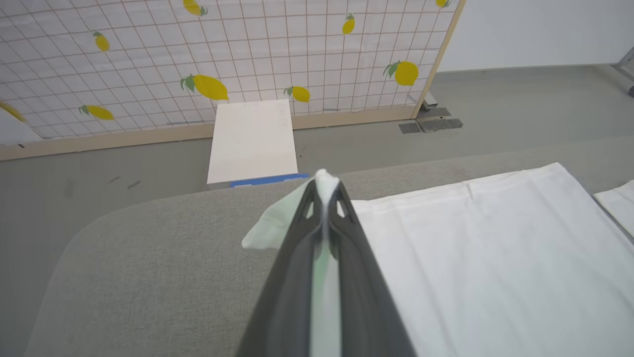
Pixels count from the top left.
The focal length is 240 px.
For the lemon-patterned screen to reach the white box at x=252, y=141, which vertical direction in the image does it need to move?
down
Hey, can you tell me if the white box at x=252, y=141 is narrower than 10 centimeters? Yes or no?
No
